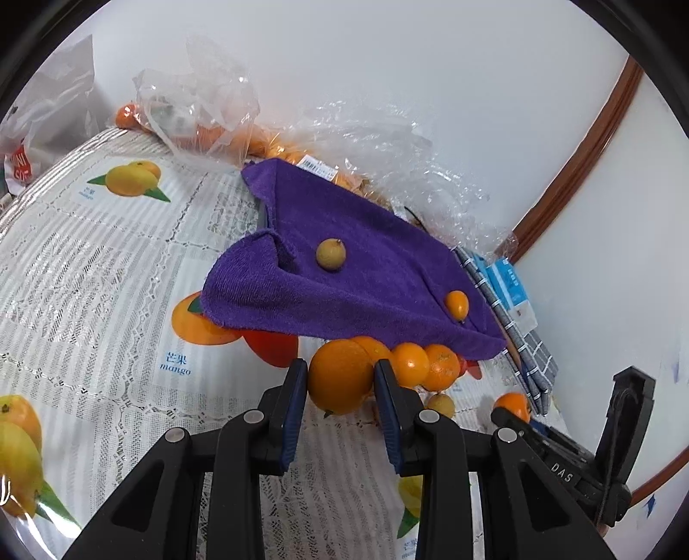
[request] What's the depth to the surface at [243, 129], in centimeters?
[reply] 20.4 centimeters
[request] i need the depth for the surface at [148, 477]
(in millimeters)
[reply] 44 millimeters
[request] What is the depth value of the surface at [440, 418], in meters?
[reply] 0.073 meters
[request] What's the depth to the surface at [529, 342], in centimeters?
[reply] 45.4 centimeters
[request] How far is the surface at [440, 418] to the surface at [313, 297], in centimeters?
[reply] 10.4 centimeters
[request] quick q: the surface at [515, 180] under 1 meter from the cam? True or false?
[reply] True
